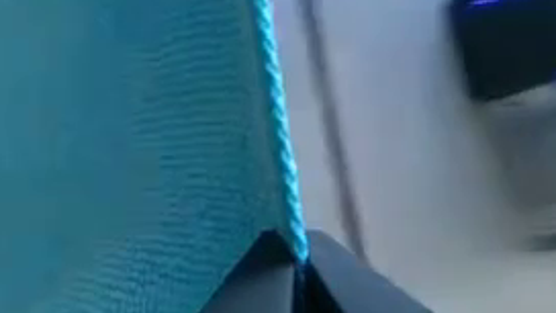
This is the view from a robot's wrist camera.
Q: Estimate how far from the lens the spot at pixel (434, 168) is.
A: 2.7 metres
Q: Depth estimate for the spot at pixel (399, 97), please.
A: 2.7 metres
Q: Tell me the distance between the camera and the spot at pixel (328, 144).
A: 2.3 metres
Q: distance camera the spot at pixel (542, 221)
A: 3.1 metres
